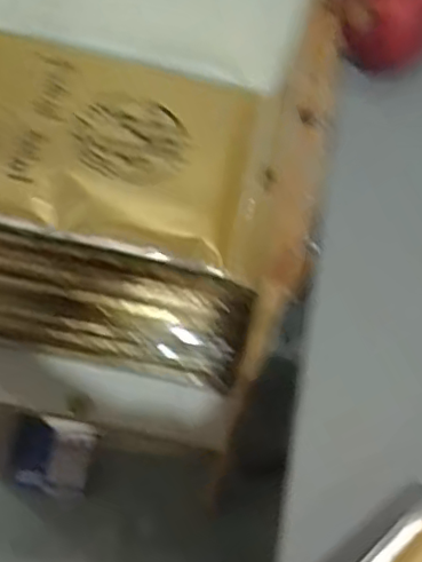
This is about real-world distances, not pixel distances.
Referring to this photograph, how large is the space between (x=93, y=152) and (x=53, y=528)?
2.057 ft

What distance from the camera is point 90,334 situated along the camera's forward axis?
2.478 feet

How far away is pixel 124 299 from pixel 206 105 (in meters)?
0.211

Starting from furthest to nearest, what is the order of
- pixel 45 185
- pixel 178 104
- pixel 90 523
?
pixel 90 523 → pixel 178 104 → pixel 45 185

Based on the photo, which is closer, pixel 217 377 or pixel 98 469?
pixel 217 377

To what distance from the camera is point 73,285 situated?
2.239ft

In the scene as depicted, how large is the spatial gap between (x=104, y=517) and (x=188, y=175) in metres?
0.593

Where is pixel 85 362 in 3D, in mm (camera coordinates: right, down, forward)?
(-150, 97, 808)

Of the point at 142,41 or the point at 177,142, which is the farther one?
the point at 142,41

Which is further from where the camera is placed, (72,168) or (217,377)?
(217,377)

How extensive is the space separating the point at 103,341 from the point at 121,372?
0.154 ft

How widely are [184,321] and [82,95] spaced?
242mm

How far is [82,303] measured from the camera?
0.706 m

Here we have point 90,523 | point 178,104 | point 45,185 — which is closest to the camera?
point 45,185

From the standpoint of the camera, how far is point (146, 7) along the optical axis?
73.6 centimetres

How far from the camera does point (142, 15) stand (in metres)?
0.741

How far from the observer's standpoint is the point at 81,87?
0.699 m

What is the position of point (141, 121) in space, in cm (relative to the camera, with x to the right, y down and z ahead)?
(-6.8, -15.2, 68.3)

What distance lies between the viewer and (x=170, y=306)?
0.676 metres

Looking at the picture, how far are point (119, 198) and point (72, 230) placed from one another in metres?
0.052

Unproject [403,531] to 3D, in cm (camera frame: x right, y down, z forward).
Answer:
(10.1, 13.2, 34.8)

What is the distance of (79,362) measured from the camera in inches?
31.70

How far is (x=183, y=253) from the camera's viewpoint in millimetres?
622
